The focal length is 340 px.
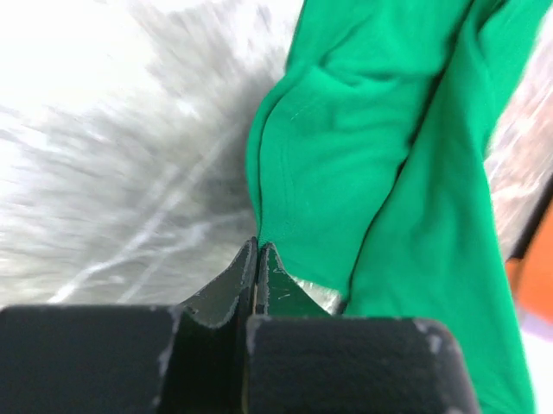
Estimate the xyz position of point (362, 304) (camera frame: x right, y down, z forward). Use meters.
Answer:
(0.080, 0.088, 0.310)

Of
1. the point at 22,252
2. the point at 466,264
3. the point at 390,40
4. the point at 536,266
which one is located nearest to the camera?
the point at 22,252

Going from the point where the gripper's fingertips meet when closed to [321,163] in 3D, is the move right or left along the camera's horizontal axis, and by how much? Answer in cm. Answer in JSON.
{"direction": "right", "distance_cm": 4.0}

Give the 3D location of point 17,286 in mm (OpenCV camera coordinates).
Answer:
(-135, 41, 176)

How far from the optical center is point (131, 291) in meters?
0.211

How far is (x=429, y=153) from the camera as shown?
0.297m

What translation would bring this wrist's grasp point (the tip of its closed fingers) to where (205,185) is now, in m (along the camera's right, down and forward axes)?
(-0.039, -0.033, 0.067)

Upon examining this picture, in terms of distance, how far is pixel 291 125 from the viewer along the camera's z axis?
22.6cm

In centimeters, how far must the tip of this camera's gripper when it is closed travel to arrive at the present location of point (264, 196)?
8.0

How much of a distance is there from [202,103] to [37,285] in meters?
0.136

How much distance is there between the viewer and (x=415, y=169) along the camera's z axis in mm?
300

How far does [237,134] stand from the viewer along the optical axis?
0.717 feet

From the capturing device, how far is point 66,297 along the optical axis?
7.49 inches

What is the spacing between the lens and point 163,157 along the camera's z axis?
198 mm

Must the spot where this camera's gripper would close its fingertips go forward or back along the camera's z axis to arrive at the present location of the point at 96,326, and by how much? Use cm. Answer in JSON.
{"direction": "back", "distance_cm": 11.7}

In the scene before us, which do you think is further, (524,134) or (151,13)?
(524,134)

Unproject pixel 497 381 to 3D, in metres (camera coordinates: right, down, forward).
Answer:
(0.167, 0.130, 0.251)

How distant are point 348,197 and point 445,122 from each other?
111 millimetres

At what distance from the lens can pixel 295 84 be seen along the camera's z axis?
0.218 metres

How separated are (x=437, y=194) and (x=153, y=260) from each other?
234mm

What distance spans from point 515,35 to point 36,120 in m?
0.392

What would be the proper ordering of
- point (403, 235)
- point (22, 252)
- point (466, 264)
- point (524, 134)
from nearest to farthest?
1. point (22, 252)
2. point (466, 264)
3. point (403, 235)
4. point (524, 134)

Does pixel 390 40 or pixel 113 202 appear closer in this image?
pixel 113 202

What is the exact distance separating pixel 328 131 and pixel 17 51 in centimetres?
18.2

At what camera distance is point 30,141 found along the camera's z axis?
16.1 cm

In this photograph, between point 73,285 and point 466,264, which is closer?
point 73,285
